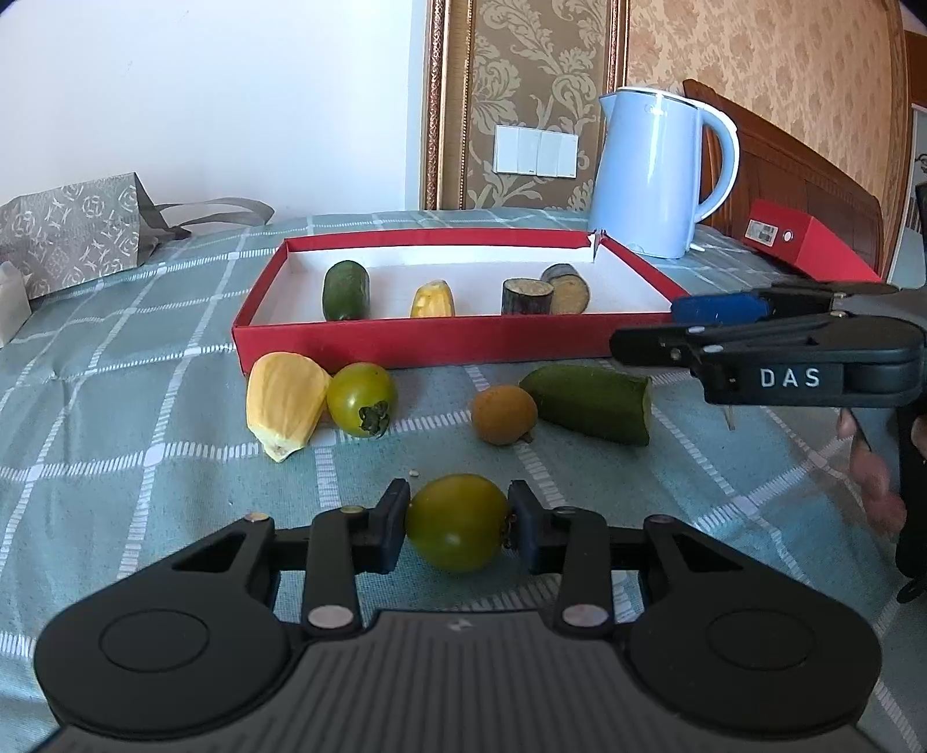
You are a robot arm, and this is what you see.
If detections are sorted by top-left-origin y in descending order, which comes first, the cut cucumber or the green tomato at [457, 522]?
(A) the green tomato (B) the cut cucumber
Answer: (A) the green tomato
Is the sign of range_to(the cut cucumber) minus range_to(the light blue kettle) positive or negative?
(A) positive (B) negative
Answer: (B) negative
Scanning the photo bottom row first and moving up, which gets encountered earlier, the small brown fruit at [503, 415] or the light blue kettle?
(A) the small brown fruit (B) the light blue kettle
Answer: (A) the small brown fruit
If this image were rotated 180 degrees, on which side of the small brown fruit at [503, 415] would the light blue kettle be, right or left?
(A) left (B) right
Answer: (A) left
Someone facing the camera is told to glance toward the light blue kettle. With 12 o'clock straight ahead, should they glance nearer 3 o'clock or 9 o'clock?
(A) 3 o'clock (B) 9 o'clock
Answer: (B) 9 o'clock
